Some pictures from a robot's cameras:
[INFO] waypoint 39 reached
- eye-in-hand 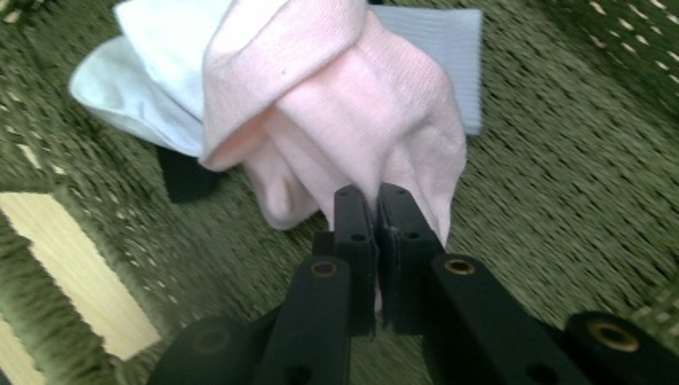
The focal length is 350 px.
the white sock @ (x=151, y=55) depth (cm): 17.7
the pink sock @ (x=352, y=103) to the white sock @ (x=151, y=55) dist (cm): 12.6
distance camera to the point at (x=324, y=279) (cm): 6.9
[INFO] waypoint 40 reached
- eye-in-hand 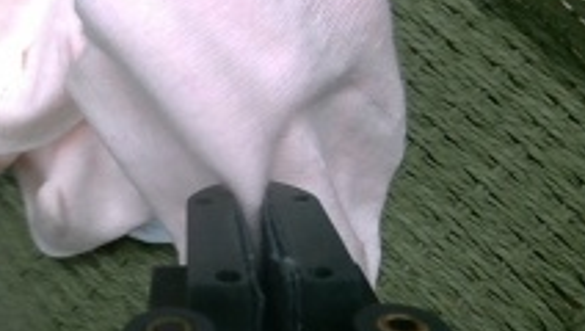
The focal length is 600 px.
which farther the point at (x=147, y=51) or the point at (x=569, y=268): point at (x=569, y=268)
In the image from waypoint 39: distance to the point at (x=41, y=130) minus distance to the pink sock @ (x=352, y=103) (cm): 5.9
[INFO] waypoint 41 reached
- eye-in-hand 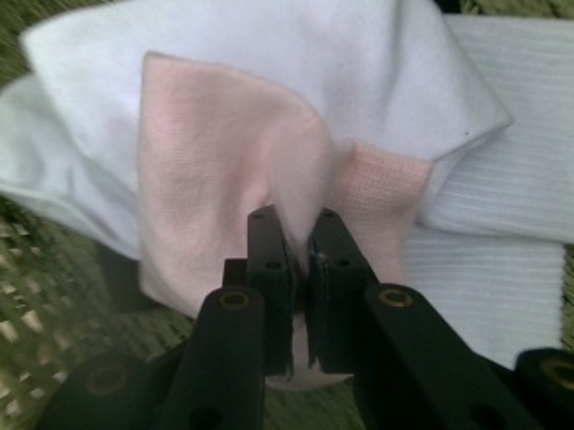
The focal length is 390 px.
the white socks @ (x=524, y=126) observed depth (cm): 12.6
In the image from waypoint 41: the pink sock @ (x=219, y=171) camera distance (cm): 10.7
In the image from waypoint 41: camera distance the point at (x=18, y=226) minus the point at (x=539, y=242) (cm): 2.7
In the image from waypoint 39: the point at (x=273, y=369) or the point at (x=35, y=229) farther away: point at (x=35, y=229)
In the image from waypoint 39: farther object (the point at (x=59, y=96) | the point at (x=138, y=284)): point at (x=59, y=96)
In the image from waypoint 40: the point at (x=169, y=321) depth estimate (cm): 7.2
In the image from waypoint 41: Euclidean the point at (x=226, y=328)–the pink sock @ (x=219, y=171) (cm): 5.4
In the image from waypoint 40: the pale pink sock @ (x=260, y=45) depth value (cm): 11.6
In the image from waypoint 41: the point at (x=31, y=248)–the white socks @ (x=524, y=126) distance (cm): 18.7
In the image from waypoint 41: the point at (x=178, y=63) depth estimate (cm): 9.6
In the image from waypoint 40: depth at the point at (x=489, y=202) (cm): 24.4
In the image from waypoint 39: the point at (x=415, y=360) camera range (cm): 19.7
